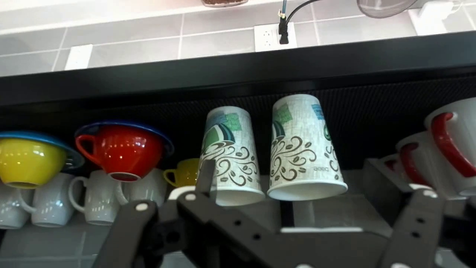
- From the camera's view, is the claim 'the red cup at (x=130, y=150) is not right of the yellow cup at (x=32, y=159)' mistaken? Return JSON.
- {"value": "yes"}
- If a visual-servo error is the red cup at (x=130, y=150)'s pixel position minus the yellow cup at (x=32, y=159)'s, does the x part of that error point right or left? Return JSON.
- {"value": "right"}
